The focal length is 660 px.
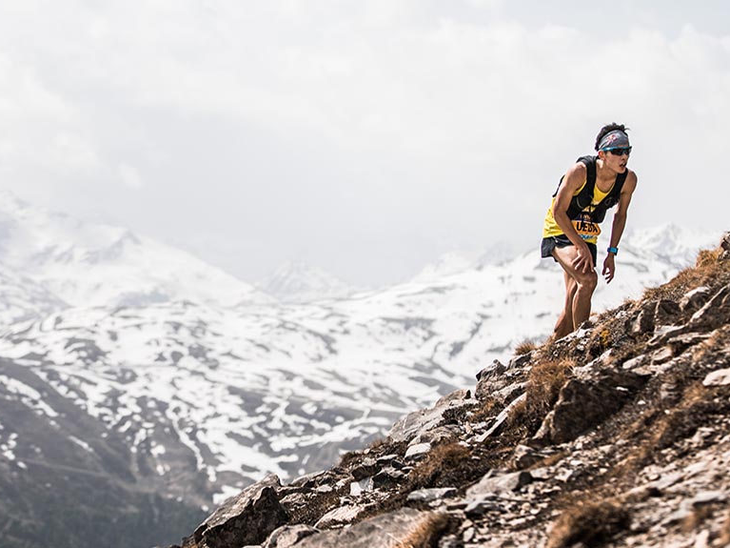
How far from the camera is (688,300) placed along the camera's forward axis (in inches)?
453

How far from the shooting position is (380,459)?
13.9 metres

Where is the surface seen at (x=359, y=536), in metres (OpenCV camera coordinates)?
(-0.08, 3.68, 9.31)

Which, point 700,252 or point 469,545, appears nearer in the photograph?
point 469,545

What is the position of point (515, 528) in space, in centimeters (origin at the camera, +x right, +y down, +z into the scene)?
(174, 294, 762)

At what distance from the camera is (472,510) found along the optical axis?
27.3 ft

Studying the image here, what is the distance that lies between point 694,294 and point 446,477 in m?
5.42

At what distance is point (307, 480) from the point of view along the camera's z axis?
1641 centimetres

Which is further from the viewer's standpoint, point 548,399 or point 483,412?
point 483,412

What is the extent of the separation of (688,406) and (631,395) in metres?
1.40

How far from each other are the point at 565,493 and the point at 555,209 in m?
6.71

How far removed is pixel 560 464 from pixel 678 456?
1.59 metres

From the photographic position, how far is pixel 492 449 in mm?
10888

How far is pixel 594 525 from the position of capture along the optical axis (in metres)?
6.56

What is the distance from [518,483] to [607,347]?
4705 millimetres

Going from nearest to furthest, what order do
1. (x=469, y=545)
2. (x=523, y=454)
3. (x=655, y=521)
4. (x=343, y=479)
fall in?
1. (x=655, y=521)
2. (x=469, y=545)
3. (x=523, y=454)
4. (x=343, y=479)

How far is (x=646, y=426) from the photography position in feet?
27.4

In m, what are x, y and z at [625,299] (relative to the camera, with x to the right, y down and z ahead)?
(5.87, 0.58, 14.81)

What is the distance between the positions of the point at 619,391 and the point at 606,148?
17.5 feet

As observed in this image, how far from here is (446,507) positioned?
8.82 meters

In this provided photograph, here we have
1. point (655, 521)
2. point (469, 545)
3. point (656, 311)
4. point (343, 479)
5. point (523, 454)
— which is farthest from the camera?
point (343, 479)

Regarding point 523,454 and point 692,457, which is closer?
point 692,457

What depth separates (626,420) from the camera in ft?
29.0
